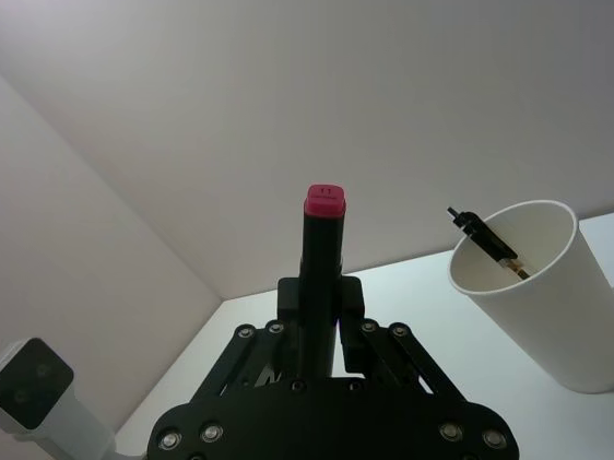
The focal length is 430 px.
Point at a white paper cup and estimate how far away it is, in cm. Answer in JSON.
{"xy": [563, 315], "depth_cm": 25.6}
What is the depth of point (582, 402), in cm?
28.6
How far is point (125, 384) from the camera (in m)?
0.861
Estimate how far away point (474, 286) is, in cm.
30.7
